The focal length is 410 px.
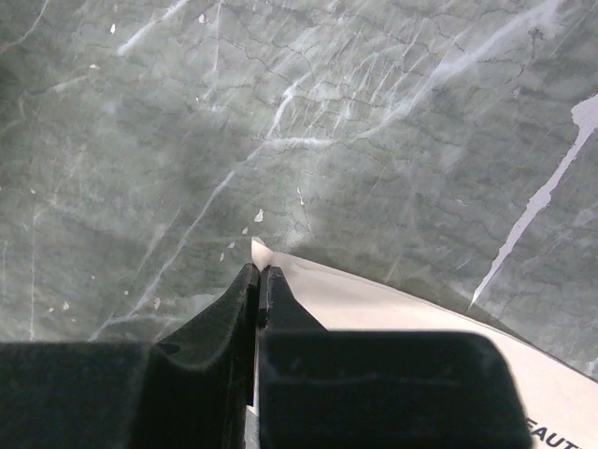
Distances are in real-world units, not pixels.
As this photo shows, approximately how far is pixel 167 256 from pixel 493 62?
171 millimetres

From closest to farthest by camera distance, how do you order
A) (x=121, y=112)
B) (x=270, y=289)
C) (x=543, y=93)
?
(x=270, y=289) → (x=543, y=93) → (x=121, y=112)

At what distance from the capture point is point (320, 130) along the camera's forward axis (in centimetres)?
17.3

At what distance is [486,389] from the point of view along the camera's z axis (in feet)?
0.106

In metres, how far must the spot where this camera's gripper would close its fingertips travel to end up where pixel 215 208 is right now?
0.061

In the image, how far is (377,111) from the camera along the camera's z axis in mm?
165

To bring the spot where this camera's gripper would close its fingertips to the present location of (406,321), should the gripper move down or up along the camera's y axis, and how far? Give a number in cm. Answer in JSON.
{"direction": "down", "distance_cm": 2.6}

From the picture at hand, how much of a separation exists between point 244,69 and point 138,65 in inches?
2.10

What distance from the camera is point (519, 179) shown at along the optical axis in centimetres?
15.9

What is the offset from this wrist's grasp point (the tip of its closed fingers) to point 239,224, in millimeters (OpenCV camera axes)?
(-16, -18, 47)

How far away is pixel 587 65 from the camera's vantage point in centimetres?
14.4

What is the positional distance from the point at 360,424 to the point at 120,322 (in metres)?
0.235

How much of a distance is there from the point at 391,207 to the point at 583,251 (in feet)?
0.243

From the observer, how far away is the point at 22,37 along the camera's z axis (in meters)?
0.197

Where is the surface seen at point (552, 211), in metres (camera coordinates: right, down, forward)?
(0.098, -0.005, 0.160)

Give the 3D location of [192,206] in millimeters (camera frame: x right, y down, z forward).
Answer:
(-53, -9, 199)

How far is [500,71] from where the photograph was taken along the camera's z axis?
0.495 ft

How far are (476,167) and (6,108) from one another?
239 mm

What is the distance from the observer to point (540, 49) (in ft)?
0.479

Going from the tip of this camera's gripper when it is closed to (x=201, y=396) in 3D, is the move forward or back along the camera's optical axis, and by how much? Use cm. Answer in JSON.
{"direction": "back", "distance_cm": 9.9}

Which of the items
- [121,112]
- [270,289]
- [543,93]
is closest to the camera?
[270,289]

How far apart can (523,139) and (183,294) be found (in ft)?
0.568

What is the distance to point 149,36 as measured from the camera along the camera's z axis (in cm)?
18.0

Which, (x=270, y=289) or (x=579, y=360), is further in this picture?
(x=579, y=360)

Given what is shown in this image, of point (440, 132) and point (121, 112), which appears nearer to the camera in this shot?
point (440, 132)

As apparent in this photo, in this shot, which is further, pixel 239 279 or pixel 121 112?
pixel 121 112

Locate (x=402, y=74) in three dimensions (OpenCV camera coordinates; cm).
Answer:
(4.0, -5.8, 15.9)
